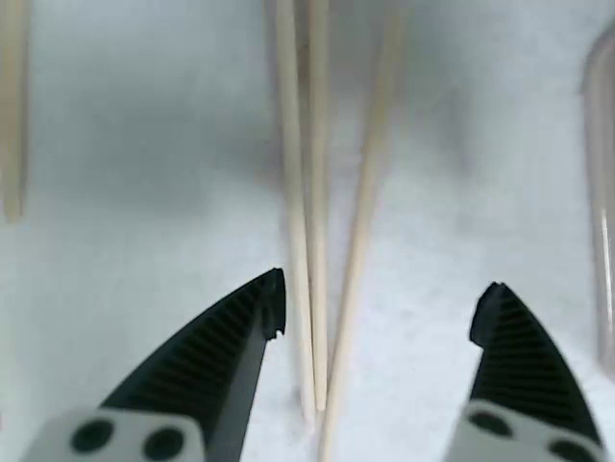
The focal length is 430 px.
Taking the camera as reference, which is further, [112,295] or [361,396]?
[361,396]

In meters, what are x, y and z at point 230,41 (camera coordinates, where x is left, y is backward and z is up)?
(0.027, -0.133, 0.058)

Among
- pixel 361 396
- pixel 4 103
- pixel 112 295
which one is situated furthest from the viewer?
pixel 361 396

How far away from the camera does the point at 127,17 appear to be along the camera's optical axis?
12.9cm

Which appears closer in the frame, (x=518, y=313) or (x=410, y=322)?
(x=518, y=313)

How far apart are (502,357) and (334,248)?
73 mm

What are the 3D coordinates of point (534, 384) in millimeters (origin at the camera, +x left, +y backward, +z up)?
(-43, -87, -31)

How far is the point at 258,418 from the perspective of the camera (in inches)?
6.96

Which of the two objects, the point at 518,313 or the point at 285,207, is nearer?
the point at 518,313

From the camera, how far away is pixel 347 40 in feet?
0.44

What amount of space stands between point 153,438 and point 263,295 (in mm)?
52

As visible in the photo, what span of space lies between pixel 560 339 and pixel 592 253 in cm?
3.8

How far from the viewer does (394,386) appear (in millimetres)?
177

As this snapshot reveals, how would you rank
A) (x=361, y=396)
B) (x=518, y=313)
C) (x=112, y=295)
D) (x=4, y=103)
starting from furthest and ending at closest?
(x=361, y=396) → (x=112, y=295) → (x=4, y=103) → (x=518, y=313)

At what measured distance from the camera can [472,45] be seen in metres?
0.14

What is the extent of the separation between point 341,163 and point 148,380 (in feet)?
0.29

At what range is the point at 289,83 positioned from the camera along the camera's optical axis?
13.8 centimetres

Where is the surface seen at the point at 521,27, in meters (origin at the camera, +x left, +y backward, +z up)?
(-0.065, -0.138, 0.065)

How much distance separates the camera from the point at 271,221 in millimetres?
151

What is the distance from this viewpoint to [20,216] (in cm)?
14.4

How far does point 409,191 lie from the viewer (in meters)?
0.15

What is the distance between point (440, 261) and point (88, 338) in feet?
0.43

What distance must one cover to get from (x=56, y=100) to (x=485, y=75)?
13.6cm
